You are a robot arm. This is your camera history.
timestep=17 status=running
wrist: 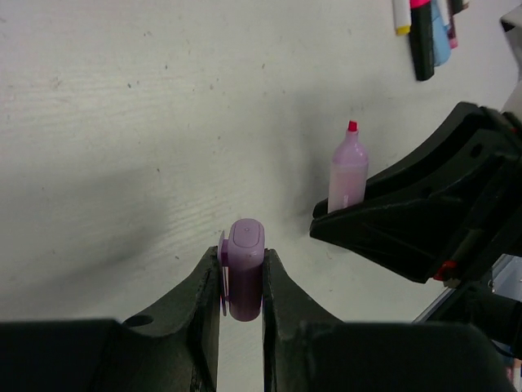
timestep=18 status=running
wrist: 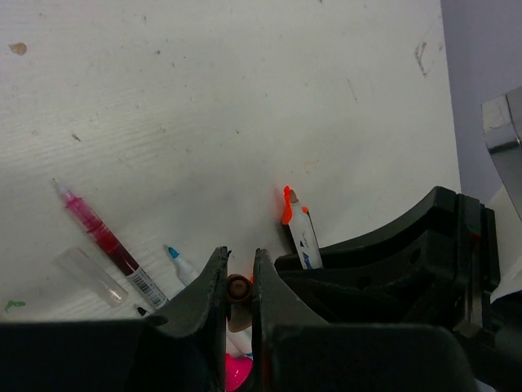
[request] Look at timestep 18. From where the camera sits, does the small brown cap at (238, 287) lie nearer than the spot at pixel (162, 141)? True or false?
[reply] True.
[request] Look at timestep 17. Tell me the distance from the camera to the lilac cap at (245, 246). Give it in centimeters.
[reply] Estimated at 11.6 cm.
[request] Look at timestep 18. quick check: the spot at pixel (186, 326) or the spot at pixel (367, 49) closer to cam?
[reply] The spot at pixel (186, 326) is closer to the camera.
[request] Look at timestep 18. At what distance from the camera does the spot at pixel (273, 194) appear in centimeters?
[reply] About 26.2 cm from the camera.
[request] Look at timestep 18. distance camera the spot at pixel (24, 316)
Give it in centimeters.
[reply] Around 15.8 cm.
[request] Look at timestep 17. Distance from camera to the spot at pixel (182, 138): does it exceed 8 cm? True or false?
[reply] True.
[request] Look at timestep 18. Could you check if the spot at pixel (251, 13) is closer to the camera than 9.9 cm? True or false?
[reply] False.
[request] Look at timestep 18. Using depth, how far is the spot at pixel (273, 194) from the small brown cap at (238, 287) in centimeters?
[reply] That's roughly 16.0 cm.
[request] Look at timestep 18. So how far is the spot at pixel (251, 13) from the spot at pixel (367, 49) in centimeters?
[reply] 16.1 cm
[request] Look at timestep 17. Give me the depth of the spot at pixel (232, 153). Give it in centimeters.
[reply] 21.0 cm or so.
